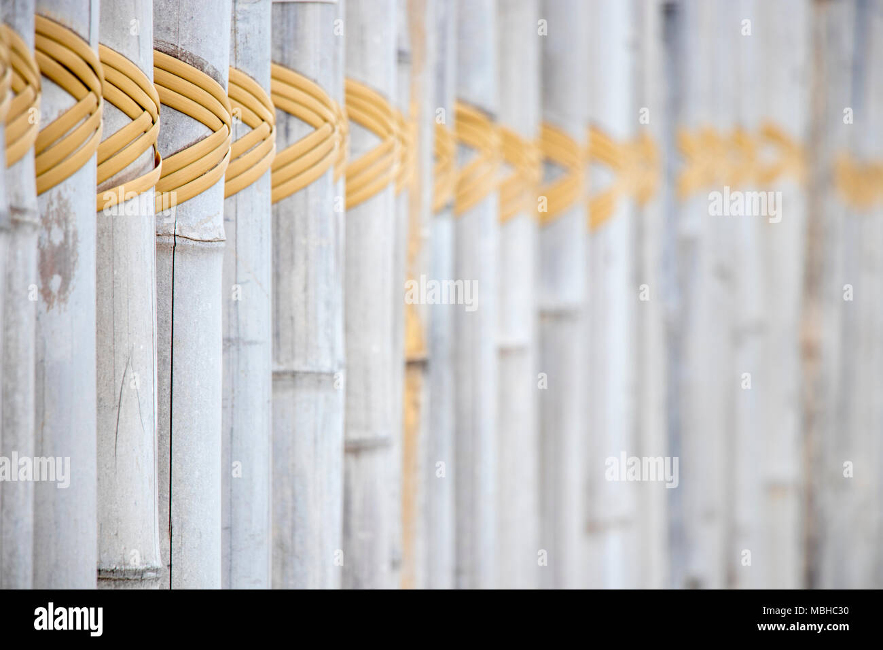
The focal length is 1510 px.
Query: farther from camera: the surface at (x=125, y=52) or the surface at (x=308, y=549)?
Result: the surface at (x=308, y=549)
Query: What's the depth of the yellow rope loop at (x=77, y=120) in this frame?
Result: 98.5 cm
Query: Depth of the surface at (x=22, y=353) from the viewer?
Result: 95.1 cm
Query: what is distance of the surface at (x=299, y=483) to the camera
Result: 127.4 cm
